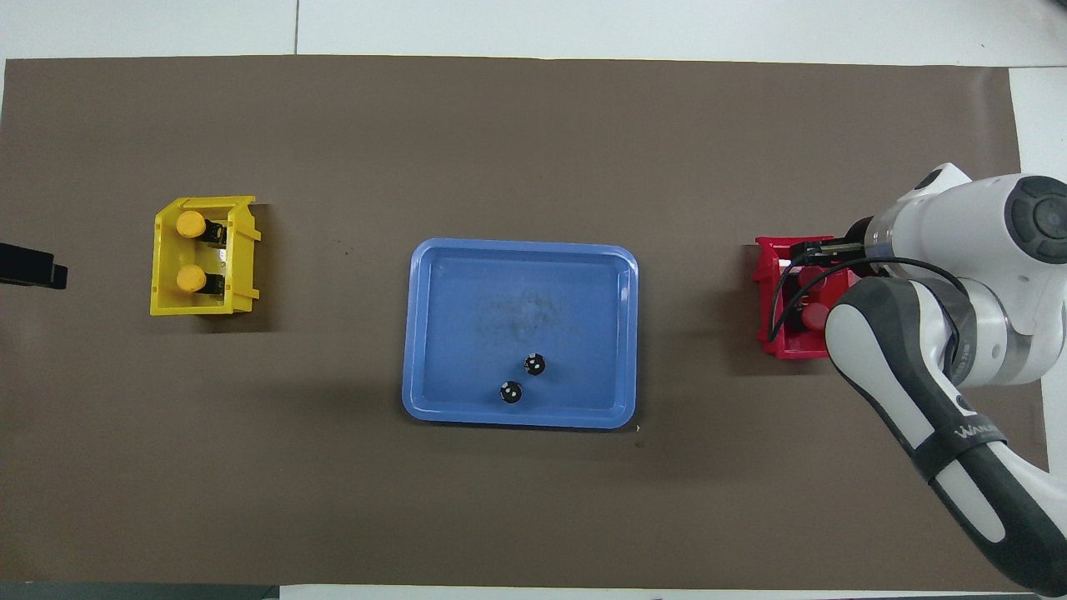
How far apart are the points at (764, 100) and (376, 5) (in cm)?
63.3
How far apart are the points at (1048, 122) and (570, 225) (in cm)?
75.7
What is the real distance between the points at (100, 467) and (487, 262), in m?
0.635
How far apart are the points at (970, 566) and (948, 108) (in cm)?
67.9
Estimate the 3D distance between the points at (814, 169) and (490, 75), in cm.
52.3
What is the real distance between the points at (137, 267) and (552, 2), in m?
0.762
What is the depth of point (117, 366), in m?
0.846
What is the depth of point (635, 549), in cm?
81.6
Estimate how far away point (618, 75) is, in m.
0.891
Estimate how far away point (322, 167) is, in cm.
88.2
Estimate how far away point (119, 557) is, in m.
0.813
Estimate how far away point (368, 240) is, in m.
0.873
